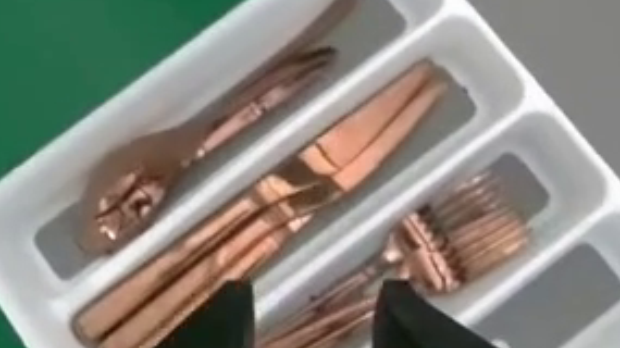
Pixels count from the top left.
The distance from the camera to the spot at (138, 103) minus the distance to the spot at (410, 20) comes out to -0.051 metres.
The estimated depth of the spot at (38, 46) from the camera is 0.382 metres.
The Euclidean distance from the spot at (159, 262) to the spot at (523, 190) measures 0.191 metres.
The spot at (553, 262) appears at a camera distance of 0.370 metres.
